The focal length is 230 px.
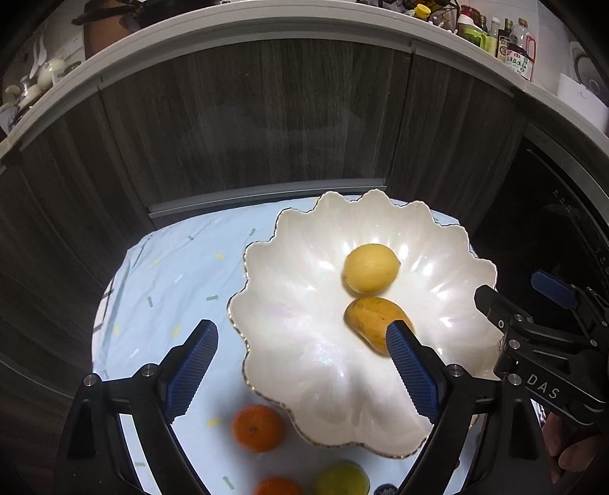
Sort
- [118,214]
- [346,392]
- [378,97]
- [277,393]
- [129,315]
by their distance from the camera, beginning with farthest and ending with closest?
[118,214] → [378,97] → [129,315] → [346,392] → [277,393]

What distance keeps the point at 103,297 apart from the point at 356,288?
365 millimetres

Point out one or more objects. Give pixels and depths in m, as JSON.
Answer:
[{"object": "pale blue cloth", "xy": [160, 289], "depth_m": 0.269}]

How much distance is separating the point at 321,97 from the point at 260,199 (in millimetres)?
251

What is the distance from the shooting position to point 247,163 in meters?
0.44

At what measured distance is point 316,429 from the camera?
0.446 ft

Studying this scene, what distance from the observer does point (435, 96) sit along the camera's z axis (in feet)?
1.13

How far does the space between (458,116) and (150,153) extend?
683mm

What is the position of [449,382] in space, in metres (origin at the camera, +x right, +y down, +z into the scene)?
(0.052, 0.044, 0.062)

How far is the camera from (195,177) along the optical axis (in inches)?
17.36

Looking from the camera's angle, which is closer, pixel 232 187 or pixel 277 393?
pixel 277 393

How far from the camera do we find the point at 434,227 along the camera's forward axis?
26.4 cm

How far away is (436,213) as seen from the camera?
0.35m

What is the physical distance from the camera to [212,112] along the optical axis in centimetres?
34.1

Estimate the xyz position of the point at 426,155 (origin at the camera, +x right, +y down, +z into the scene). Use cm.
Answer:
(30.4, -24.9, 46.8)

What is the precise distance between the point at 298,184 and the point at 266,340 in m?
0.38

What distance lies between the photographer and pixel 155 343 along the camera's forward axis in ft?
0.73

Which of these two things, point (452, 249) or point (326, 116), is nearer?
point (452, 249)
